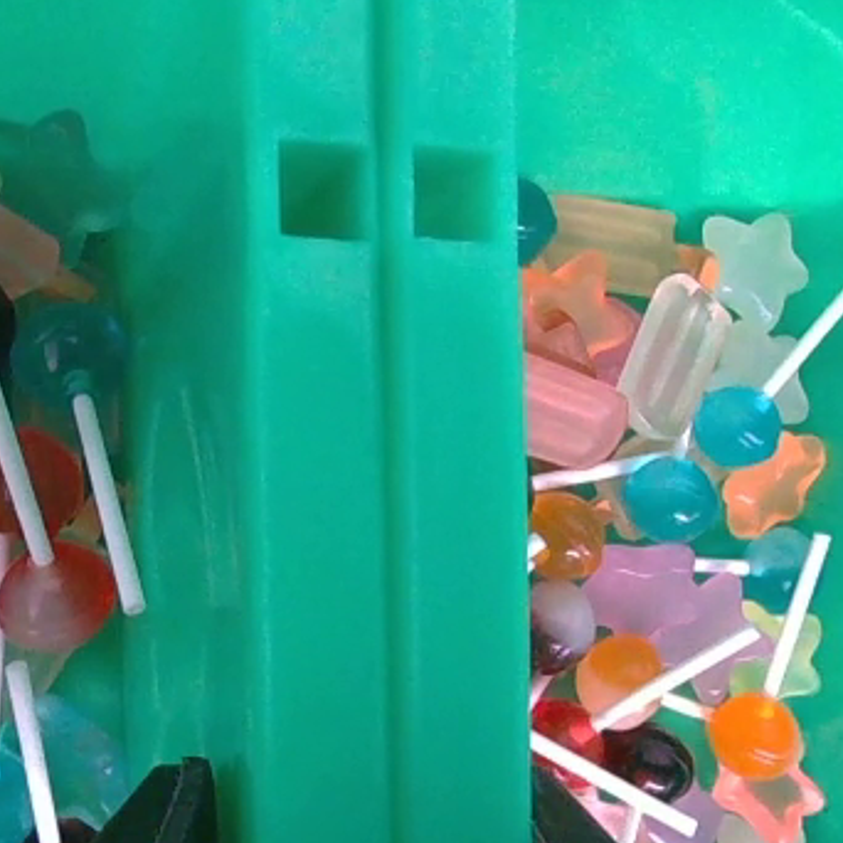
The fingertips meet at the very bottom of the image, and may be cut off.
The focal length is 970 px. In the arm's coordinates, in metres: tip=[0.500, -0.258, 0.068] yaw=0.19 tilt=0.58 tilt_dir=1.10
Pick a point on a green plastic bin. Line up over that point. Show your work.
Green plastic bin: at (326, 60)
Spot straight below the gripper: (356, 821)
Gap right in the picture ≈ -0.008 m
Gap up in the picture ≈ 0.069 m
Picture right, in the arm's axes = (cos(yaw), sin(yaw)) = (cos(0.19), sin(0.19)) = (0.982, 0.189)
Picture up, in the arm's axes = (-sin(yaw), cos(yaw)) = (-0.189, 0.982)
Move = gap right × picture right + gap up × picture up = -0.008 × (0.982, 0.189) + 0.069 × (-0.189, 0.982) = (-0.021, 0.066) m
New position = tip + move = (0.500, -0.258) + (-0.021, 0.066) = (0.479, -0.192) m
Distance to move = √((-0.021)² + 0.066²) = 0.069 m
Lined up before the move (within 0.02 m)? 0.069 ≥ 0.02, so no
